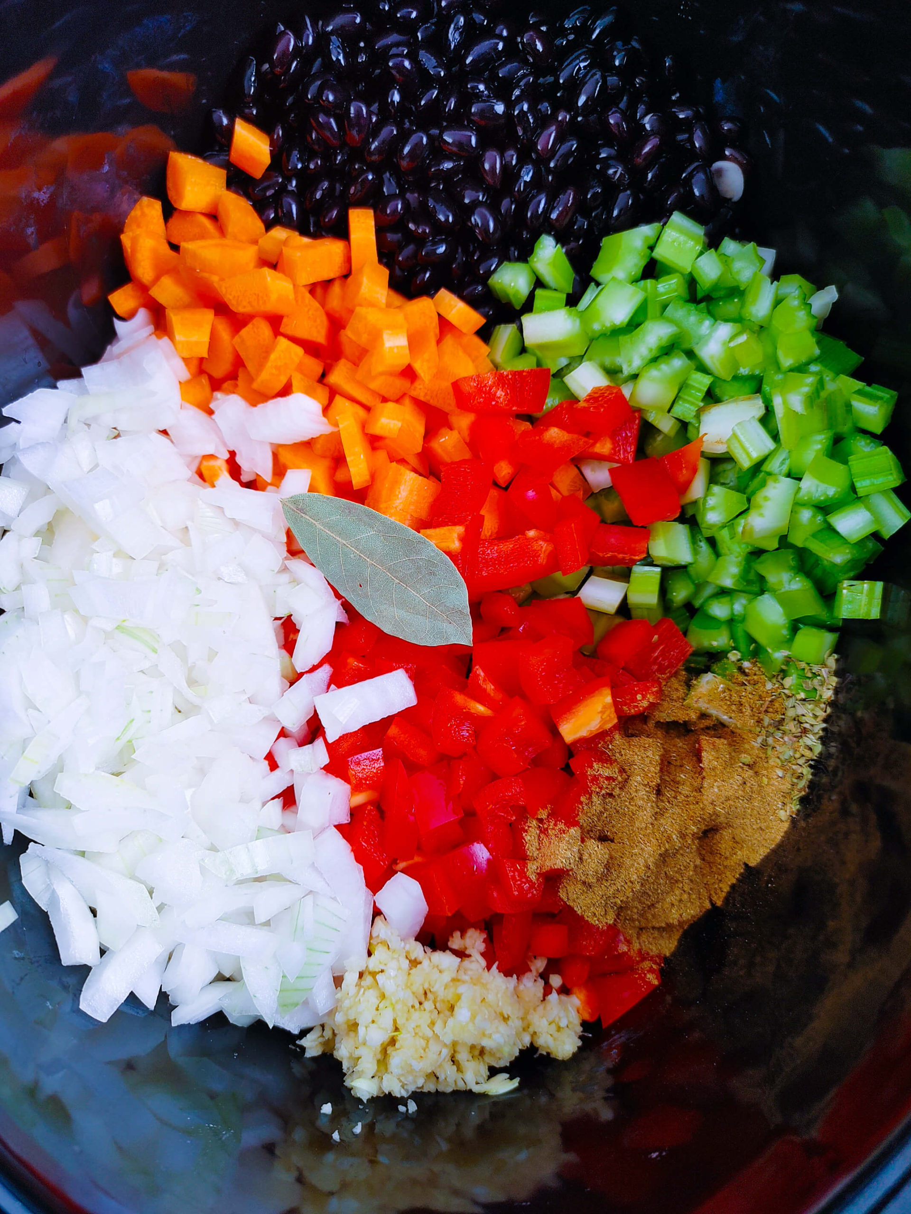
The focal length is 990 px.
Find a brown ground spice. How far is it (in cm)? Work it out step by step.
Location: (688, 799)
Edge pixels: (580, 913), (831, 660)
Span in pixels = √((831 - 580)² + (913 - 660)²) = 356 px
Physical span ≈ 9.4 cm
Depth = focal length · physical span / span in pixels = 990 · 9.4 / 356 = 26.1 cm
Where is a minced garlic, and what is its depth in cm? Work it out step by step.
Location: (439, 1019)
Edge pixels: (302, 1038), (577, 1016)
Span in pixels = √((577 - 302)² + (1038 - 1016)²) = 276 px
Physical span ≈ 7.0 cm
Depth = focal length · physical span / span in pixels = 990 · 7.0 / 276 = 25.1 cm
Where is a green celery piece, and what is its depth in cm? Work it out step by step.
Location: (555, 333)
Edge pixels: (523, 328), (587, 339)
Span in pixels = √((587 - 523)² + (339 - 328)²) = 65 px
Physical span ≈ 1.8 cm
Depth = focal length · physical span / span in pixels = 990 · 1.8 / 65 = 27.4 cm
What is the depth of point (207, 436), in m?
0.280
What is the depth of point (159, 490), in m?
0.273
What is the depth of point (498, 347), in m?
0.290
